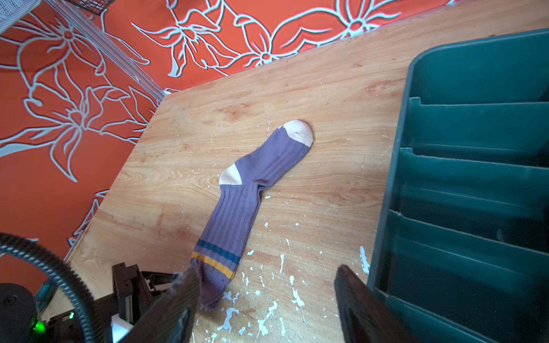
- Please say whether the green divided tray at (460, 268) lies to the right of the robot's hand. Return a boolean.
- True
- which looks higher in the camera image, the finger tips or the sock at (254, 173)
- The sock at (254, 173)
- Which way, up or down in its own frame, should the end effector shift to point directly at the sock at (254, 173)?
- Down
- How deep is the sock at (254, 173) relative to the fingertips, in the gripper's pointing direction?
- 241 millimetres
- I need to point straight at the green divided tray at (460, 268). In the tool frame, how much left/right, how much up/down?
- Right: 185 millimetres / down: 77 millimetres
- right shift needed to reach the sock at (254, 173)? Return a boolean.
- False
